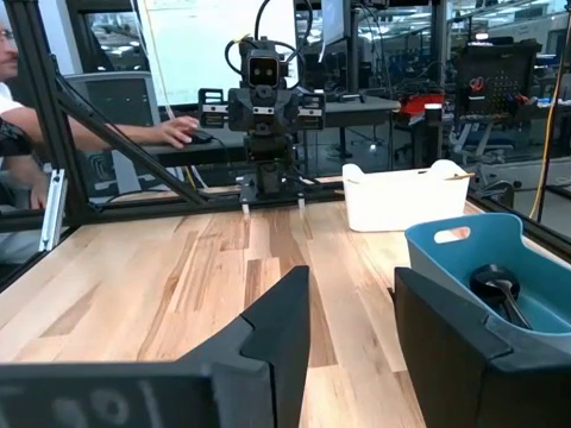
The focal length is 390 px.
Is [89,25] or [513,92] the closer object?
[513,92]

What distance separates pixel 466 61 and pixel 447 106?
0.34 metres

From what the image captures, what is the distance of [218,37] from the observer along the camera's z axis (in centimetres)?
303.0

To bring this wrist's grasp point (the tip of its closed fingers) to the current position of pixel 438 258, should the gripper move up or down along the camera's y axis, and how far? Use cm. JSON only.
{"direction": "down", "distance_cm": 3.2}

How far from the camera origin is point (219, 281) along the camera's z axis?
502 mm

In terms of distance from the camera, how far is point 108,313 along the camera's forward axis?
454 mm

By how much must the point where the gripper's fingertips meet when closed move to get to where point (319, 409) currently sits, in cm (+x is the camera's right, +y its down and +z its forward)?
(0.6, 13.2, 18.8)

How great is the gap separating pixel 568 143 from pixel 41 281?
4225mm

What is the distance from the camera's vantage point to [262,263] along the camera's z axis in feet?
1.76

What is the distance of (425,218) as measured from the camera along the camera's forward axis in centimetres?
58.0

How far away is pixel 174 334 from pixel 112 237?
336 mm

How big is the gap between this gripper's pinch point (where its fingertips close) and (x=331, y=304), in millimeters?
332

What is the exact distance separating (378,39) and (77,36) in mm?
2515

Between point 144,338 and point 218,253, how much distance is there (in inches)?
7.62

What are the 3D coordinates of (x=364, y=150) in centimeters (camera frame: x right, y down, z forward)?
(81.7, -65.1, 390.8)

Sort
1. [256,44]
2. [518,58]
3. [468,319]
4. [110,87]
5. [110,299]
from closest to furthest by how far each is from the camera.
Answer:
[468,319] → [110,299] → [256,44] → [110,87] → [518,58]

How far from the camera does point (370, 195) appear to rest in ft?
1.87

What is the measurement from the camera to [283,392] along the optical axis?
6.7 centimetres

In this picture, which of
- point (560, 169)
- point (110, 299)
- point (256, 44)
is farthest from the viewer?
point (560, 169)

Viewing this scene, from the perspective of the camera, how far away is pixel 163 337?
0.40 m

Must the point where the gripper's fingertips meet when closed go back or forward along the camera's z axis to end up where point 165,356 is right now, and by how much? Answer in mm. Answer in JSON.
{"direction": "forward", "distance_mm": 267}

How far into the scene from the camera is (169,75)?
3101 mm

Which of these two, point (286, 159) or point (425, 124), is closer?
point (286, 159)

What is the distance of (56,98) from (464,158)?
3.40m

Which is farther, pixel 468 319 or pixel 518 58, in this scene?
pixel 518 58

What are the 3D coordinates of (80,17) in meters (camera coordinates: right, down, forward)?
(-1.690, -1.631, 3.342)

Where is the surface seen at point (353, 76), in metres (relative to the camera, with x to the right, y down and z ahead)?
(0.276, -0.550, 1.527)
